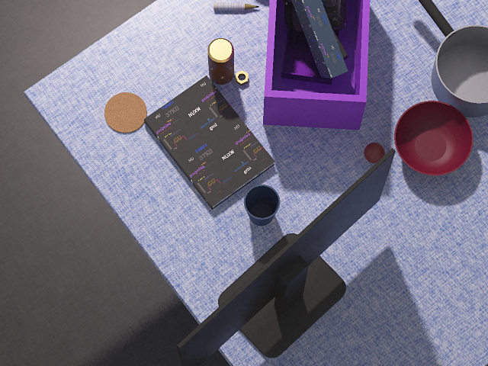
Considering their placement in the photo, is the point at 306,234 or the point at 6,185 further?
the point at 6,185

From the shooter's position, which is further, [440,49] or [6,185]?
[6,185]

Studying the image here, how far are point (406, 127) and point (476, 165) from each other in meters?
0.16

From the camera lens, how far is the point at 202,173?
296.9cm

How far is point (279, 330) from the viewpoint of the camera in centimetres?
288.9

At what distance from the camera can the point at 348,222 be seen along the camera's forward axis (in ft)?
9.21

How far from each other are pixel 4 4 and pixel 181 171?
45.03 inches

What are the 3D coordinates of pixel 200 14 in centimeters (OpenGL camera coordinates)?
(-9.1, 35.6, -309.2)

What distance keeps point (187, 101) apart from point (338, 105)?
12.97 inches

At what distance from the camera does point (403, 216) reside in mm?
2966

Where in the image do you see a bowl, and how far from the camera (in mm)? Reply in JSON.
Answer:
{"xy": [433, 138], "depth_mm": 3010}

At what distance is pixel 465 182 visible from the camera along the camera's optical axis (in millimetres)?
2987

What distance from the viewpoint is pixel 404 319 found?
290.6 cm

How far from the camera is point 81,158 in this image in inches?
118.10

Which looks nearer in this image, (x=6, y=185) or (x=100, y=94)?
(x=100, y=94)

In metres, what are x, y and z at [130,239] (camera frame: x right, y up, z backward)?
(-0.291, -0.145, -3.726)

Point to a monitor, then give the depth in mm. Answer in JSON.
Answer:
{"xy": [280, 282], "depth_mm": 2668}

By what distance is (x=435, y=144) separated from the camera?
3.01m

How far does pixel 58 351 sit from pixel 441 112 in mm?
1220
